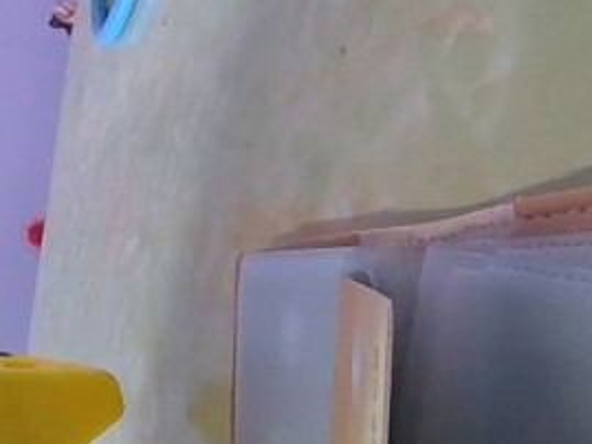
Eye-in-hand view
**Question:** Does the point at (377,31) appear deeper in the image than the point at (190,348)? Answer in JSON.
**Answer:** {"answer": false}

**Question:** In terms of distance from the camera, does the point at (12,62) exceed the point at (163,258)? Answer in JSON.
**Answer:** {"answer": true}

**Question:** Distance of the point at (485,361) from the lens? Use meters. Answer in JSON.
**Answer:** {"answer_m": 0.115}

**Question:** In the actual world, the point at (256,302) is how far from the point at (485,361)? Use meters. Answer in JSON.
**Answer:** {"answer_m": 0.067}

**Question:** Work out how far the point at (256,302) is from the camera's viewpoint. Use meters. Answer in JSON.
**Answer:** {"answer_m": 0.173}

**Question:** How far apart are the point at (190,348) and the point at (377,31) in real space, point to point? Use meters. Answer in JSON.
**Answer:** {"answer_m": 0.119}

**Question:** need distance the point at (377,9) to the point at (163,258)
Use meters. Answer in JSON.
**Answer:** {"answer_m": 0.147}

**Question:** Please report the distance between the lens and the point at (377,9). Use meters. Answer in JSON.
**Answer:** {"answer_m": 0.169}

